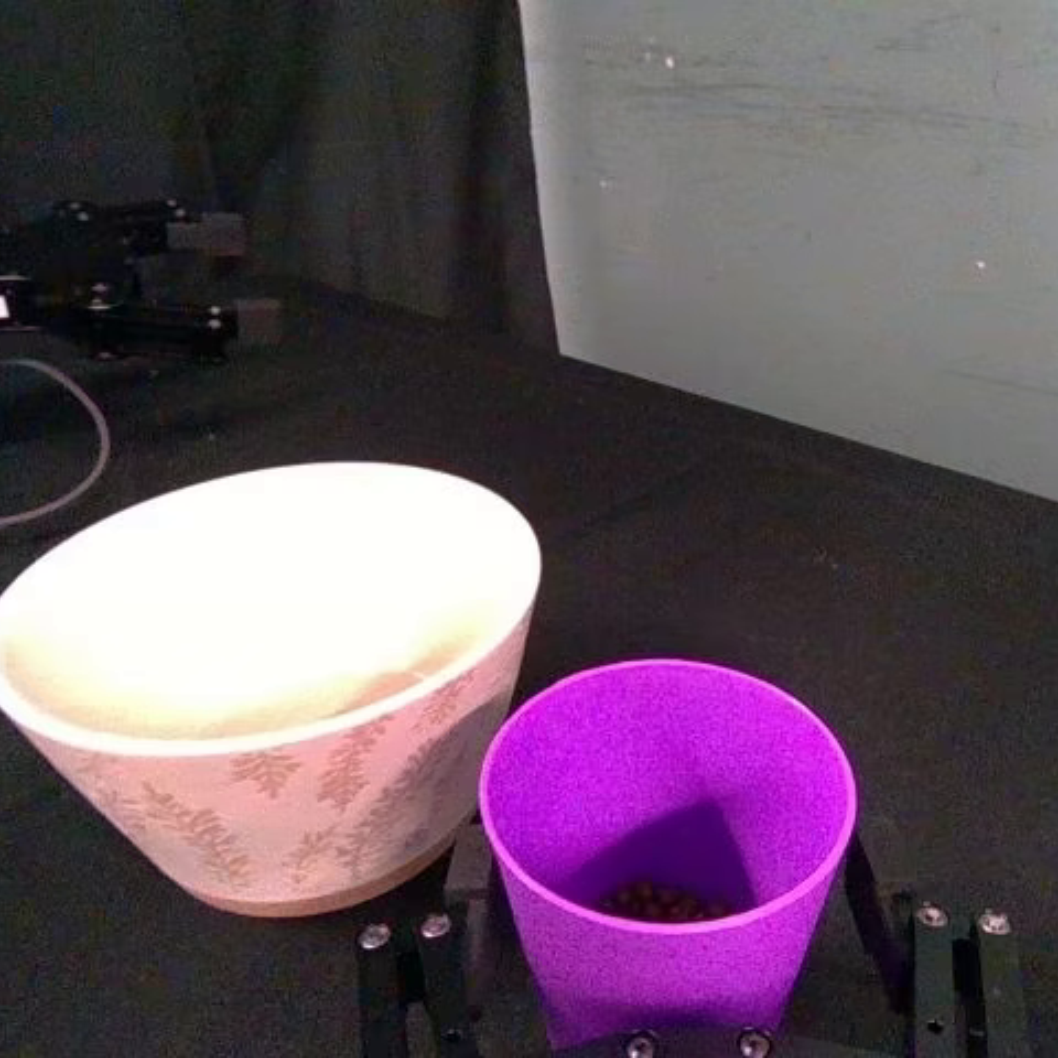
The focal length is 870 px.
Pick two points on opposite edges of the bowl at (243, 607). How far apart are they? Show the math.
Real size ≈ 13.1 cm
Edge pixels: (119, 827), (465, 481)
Size in pixels = √((465 - 119)² + (827 - 481)²) = 489 px
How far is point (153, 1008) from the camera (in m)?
0.20
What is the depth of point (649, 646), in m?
0.32
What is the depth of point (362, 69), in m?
0.83
